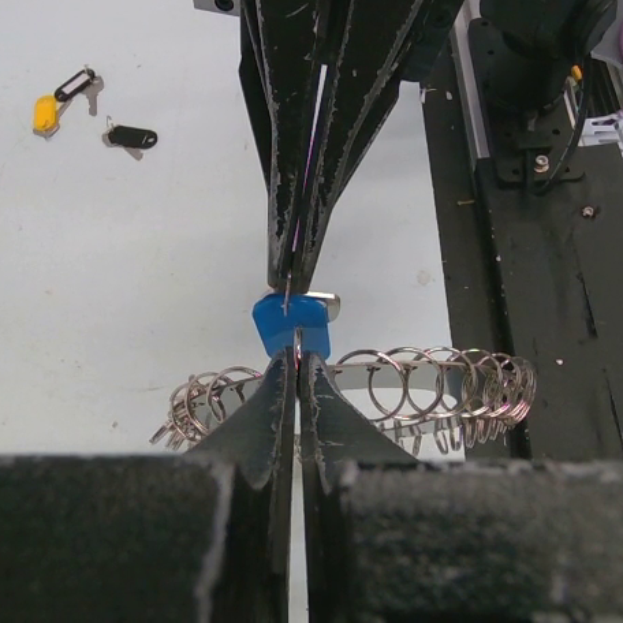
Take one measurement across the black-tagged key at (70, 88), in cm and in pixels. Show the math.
Real size ≈ 4.6 cm
Edges: (56, 98), (93, 73)
Apparent size = sqrt((93 - 56)^2 + (98 - 73)^2) = 45 px
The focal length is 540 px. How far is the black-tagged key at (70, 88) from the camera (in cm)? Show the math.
Depth = focal length * real size / apparent size = 540 * 4.6 / 45 = 55.2 cm
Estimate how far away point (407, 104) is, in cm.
48.9
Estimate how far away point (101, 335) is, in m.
0.420
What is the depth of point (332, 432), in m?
0.089
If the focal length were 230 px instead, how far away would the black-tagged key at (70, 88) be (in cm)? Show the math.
Depth = focal length * real size / apparent size = 230 * 4.6 / 45 = 23.5 cm
